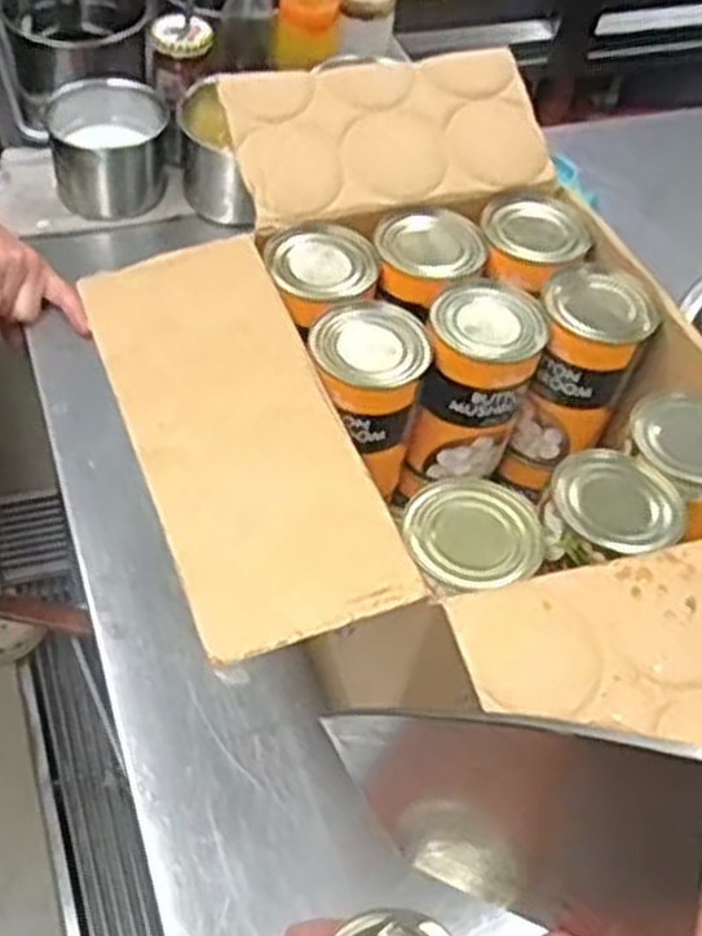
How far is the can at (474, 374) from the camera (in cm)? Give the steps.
Opposite edges: (487, 278), (453, 479)
Physical span: about 13.1 cm
Apparent span = sqrt((487 - 453)^2 + (479 - 278)^2) = 204 px
Focal length: about 1030 px
Depth = focal length * physical span / apparent span = 1030 * 13.1 / 204 = 66.1 cm
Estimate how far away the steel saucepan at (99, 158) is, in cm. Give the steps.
Opposite edges: (106, 78), (106, 222)
Physical span: about 13.9 cm
Apparent span = 222 - 78 = 144 px
Depth = focal length * physical span / apparent span = 1030 * 13.9 / 144 = 99.4 cm
